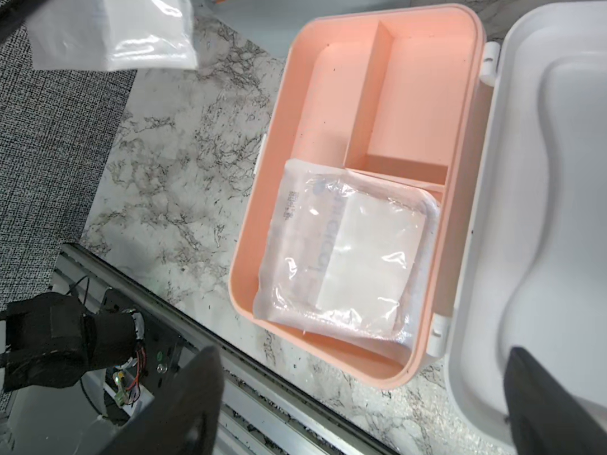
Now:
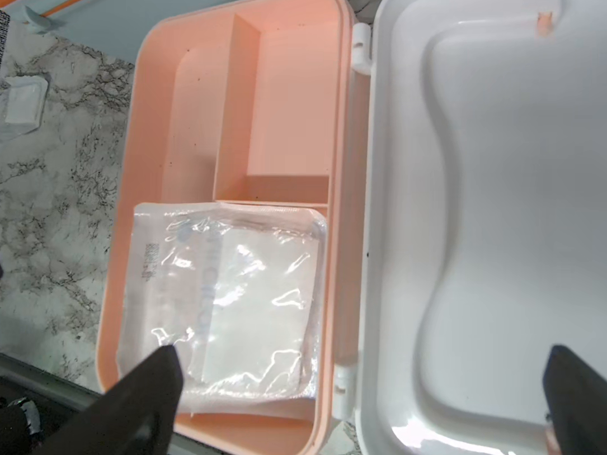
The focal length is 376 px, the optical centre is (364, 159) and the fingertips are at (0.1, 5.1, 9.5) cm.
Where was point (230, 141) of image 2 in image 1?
[361, 123]
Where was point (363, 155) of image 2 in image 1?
[479, 151]
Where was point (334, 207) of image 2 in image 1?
[450, 189]
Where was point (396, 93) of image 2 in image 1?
[513, 105]
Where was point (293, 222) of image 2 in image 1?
[405, 197]
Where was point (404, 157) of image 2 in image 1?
[513, 159]
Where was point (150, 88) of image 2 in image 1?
[297, 72]
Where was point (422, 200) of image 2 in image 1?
[524, 197]
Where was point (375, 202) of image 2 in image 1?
[484, 191]
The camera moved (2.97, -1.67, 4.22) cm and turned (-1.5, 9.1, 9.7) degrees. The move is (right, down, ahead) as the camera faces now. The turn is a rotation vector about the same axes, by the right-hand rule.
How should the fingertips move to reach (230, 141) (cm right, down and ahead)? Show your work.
Same point in image 1: (361, 123)
Lens distortion: small
Corrected for the turn = (361, 123) rotated by (1.5, -9.1, -9.7) degrees = (294, 119)
Shift in x = 294 − 230 = 64 px
Pixels from centre = 294 − 364 = -70 px
Depth = (focal length × move right − pixels from centre × move ahead) / shift = (376 × 2.97 − (-70) × 4.22) / 64 = (1116.72 − (-295.4)) / 64 = 1412.12 / 64 = 22.1 cm
Right of the camera = (x − centre x) × depth / focal length = (230 − 364) × 22.1 / 376 = -7.9 cm
Down from the camera = (y − centre y) × depth / focal length = (141 − 159) × 22.1 / 376 = -1.1 cm
Offset = (right, down, depth) − fingertips = (-7.9, -1.1, 22.1) − (0.1, 5.1, 9.5) = (-8.0, -6.2, 12.6) cm
Between the fingers? no
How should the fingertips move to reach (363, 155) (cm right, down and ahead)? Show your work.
Same point in image 1: (479, 151)
Lens distortion: small
Corrected for the turn = (479, 151) rotated by (1.5, -9.1, -9.7) degrees = (413, 128)
Shift in x = 413 − 363 = 50 px
Pixels from centre = 413 − 364 = 49 px
Depth = (focal length × move right − pixels from centre × move ahead) / shift = (376 × 2.97 − 49 × 4.22) / 50 = (1116.72 − 206.78) / 50 = 909.94 / 50 = 18.2 cm
Right of the camera = (x − centre x) × depth / focal length = (363 − 364) × 18.2 / 376 = 0.0 cm
Down from the camera = (y − centre y) × depth / focal length = (155 − 159) × 18.2 / 376 = -0.2 cm
Offset = (right, down, depth) − fingertips = (0.0, -0.2, 18.2) − (0.1, 5.1, 9.5) = (-0.1, -5.3, 8.7) cm
Between the fingers? no
